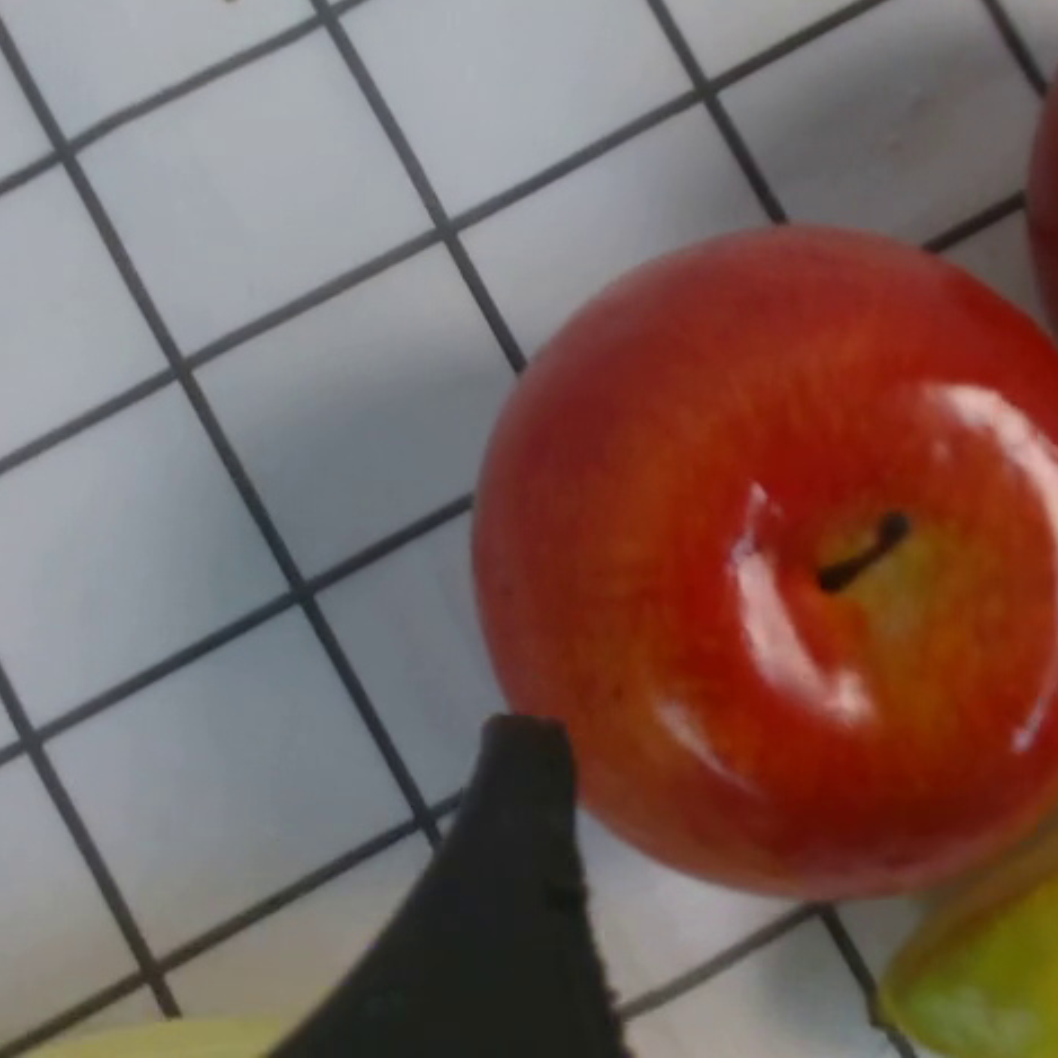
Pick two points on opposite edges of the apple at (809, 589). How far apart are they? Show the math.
Real span ≈ 7.6 cm
Edge pixels: (767, 231), (845, 896)
Span in pixels = √((845 − 767)² + (896 − 231)²) = 670 px
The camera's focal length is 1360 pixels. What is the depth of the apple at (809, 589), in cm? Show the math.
Depth = focal length × real span / span in pixels = 1360 × 7.6 / 670 = 15.4 cm
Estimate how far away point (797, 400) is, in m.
0.14
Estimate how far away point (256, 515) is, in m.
0.22
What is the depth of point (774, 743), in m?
0.14
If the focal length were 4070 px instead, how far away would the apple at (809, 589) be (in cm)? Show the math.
Depth = focal length × real span / span in pixels = 4070 × 7.6 / 670 = 46.2 cm
